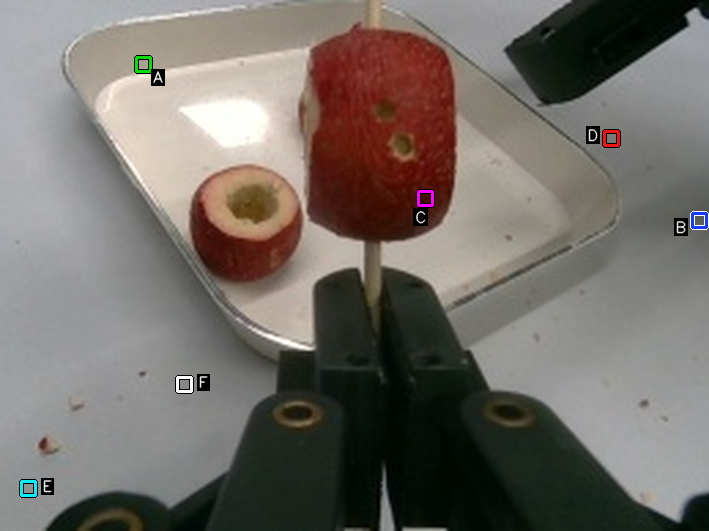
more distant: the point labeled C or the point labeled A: the point labeled A
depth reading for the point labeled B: 24.6 centimetres
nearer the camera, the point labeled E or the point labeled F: the point labeled E
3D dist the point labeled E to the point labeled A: 15.4 centimetres
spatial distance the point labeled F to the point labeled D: 22.1 centimetres
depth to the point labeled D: 27.4 centimetres
